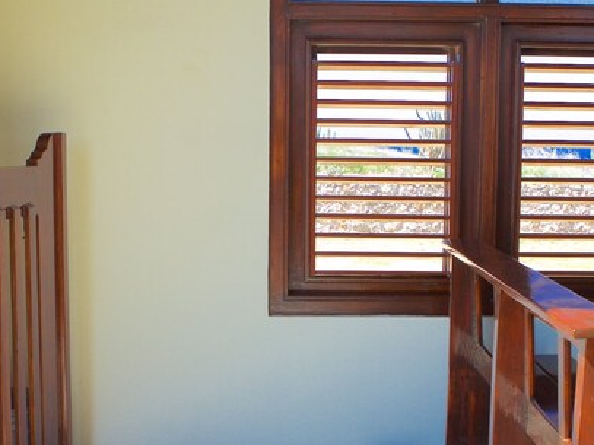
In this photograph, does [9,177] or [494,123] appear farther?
[494,123]

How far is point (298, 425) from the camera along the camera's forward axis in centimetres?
356

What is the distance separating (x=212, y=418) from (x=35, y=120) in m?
1.32

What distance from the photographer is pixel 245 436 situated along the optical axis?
3552mm

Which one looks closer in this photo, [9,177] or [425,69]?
[9,177]

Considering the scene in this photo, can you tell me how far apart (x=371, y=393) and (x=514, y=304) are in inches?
49.2

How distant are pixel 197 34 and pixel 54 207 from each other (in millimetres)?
841

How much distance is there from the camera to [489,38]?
140 inches

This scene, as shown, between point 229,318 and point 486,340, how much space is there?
1002 mm

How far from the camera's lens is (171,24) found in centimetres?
347

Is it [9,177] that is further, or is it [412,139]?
[412,139]

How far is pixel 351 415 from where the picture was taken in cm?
358

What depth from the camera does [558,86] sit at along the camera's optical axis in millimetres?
3610

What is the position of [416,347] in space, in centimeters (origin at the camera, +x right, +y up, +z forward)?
(46, -49, 358)

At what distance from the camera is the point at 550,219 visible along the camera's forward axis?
3.65 m

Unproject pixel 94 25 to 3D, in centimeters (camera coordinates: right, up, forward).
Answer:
(-76, 73, 345)

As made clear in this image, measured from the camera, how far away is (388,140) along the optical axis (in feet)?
11.7

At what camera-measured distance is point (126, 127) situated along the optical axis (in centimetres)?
348

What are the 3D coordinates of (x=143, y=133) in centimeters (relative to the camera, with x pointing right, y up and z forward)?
(-58, 34, 349)

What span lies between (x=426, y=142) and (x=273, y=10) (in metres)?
0.76

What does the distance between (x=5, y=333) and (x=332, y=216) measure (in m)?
1.31
